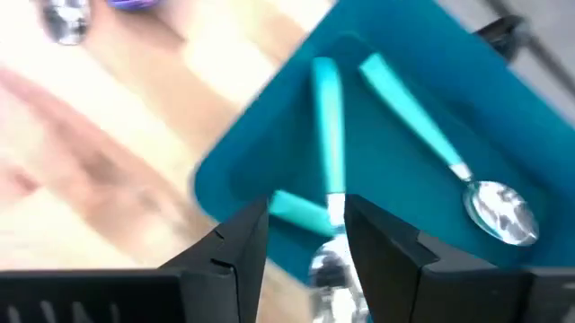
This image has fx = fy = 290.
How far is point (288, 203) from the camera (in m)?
0.210
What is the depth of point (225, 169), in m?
0.216
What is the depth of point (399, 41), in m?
0.228
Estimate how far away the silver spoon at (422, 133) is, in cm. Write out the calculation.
True size ≈ 20.1 cm
Edges: (360, 71), (532, 243)
Size in pixels = √((532 - 360)² + (243 - 71)²) = 243 px
Distance from the camera = focal length · true size / size in pixels = 290 · 20.1 / 243 = 24.0 cm
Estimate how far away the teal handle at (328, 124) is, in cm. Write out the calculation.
True size ≈ 1.8 cm
Edges: (317, 126), (343, 123)
Size in pixels = √((343 - 317)² + (126 - 123)²) = 26 px
Distance from the camera = focal length · true size / size in pixels = 290 · 1.8 / 26 = 20.1 cm
